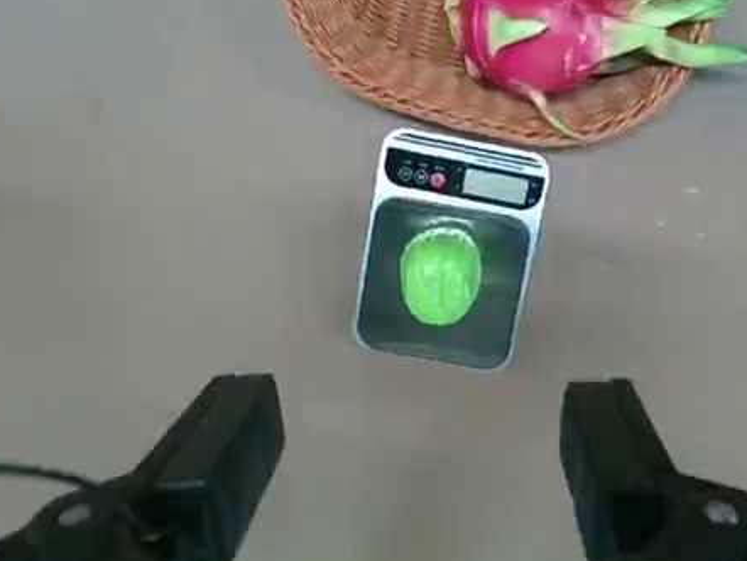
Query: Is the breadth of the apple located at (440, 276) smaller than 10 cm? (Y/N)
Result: Y
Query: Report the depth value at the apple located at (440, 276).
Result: Around 50.6 cm
